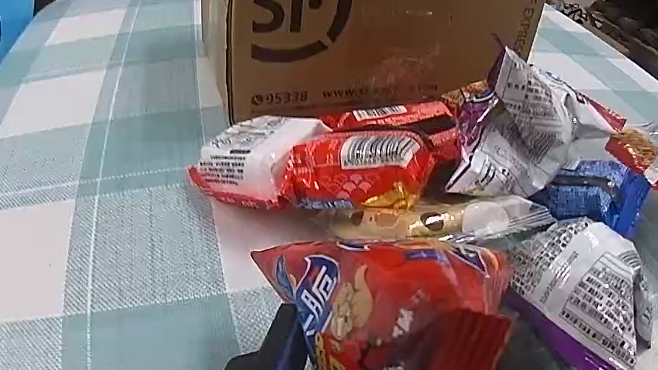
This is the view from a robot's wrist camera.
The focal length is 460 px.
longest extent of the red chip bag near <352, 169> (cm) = 6
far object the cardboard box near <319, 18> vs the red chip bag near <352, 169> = cardboard box
